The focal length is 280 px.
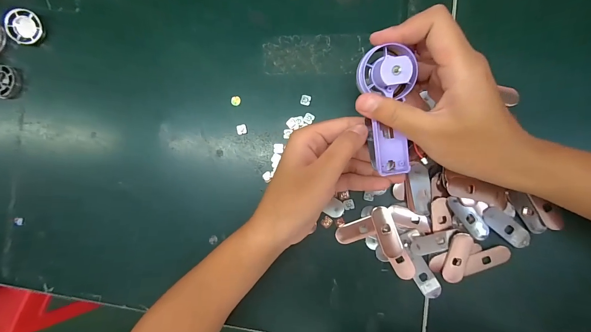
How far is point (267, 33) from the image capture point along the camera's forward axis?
30.4cm

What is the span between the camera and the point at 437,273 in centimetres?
27.6

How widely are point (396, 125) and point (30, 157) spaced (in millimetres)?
421

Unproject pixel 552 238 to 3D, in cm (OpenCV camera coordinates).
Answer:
(25.8, 7.2, 28.2)

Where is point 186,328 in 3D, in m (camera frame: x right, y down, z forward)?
(-0.093, 0.139, 0.240)

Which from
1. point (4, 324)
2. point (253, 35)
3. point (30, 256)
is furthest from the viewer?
point (4, 324)

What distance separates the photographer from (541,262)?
289 mm

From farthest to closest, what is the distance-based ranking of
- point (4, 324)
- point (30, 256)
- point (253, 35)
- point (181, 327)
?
point (4, 324) > point (30, 256) > point (253, 35) > point (181, 327)

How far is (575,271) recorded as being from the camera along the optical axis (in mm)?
272

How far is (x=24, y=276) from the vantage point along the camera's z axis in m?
0.34

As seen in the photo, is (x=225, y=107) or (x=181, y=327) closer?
(x=181, y=327)

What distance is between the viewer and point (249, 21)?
306 millimetres

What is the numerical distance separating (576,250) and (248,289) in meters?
0.32

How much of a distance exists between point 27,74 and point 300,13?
13.59 inches

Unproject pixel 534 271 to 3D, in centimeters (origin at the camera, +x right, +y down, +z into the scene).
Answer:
(24.8, 10.9, 29.2)

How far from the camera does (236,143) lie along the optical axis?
30.7cm

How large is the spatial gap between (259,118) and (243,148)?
0.04 m

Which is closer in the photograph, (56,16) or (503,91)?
(503,91)

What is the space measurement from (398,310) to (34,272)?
41.9 centimetres

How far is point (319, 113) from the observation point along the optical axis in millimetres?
292

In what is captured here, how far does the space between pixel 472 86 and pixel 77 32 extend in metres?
0.42

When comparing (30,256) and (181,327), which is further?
(30,256)

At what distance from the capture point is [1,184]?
13.62 inches
